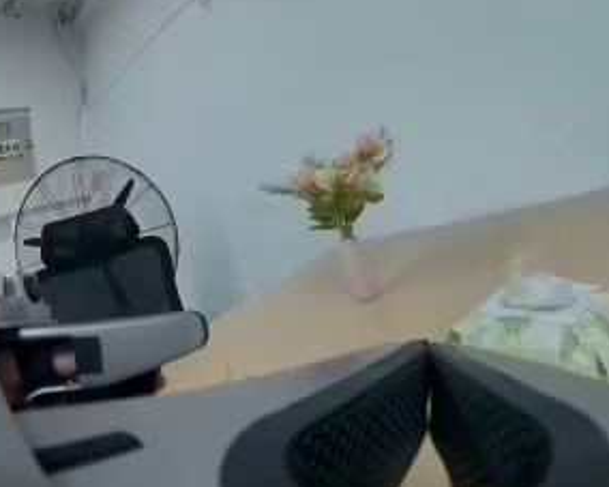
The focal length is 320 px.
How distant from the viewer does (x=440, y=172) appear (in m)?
0.941

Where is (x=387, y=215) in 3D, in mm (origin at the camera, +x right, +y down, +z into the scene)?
(280, -94, 1113)

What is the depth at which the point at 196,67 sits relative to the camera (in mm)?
1548

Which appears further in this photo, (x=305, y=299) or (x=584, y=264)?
(x=305, y=299)

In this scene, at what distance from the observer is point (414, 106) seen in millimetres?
928

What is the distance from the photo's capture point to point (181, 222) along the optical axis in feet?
6.468

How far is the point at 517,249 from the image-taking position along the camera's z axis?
0.532m

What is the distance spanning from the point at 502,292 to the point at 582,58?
82.2 centimetres

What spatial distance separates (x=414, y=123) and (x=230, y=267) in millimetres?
1212

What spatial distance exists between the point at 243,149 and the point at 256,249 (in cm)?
46.1

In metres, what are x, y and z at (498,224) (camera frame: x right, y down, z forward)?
(0.495, -0.039, 0.739)

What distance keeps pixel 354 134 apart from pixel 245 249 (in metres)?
0.828

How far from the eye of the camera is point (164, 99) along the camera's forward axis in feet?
5.851

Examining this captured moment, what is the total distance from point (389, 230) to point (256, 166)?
0.664 meters

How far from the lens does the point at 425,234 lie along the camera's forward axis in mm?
926

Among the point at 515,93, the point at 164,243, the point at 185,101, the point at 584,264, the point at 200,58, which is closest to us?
the point at 584,264

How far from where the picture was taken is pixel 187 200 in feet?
6.116

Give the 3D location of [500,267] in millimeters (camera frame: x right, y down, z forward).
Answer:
(335, 52, 500)

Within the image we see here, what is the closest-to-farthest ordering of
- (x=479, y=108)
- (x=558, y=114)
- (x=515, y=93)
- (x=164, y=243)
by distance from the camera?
(x=558, y=114), (x=515, y=93), (x=479, y=108), (x=164, y=243)

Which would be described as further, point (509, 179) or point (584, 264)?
point (509, 179)

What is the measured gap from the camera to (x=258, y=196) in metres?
1.494

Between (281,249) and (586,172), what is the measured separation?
4.044ft

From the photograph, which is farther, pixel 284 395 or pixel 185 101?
pixel 185 101
